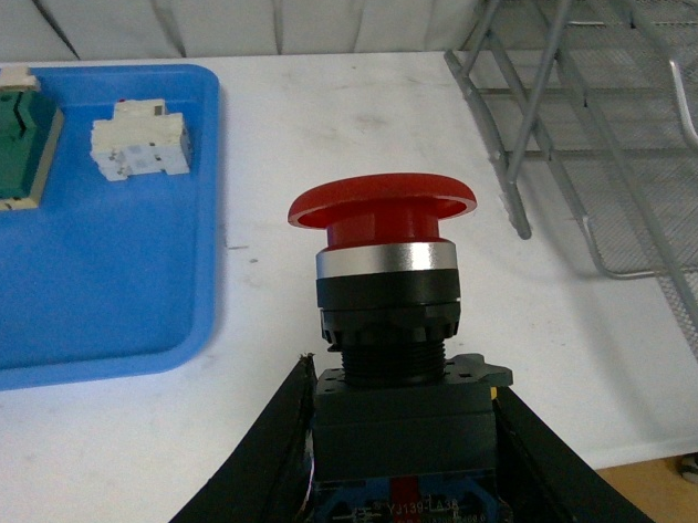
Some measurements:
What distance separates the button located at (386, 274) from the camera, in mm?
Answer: 78 mm
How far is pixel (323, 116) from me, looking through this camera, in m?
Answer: 0.475 m
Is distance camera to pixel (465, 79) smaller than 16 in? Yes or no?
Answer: no
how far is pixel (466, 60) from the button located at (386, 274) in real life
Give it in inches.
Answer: 20.4 in
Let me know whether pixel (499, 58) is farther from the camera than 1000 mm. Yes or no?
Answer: no
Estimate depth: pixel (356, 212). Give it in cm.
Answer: 8.2 cm
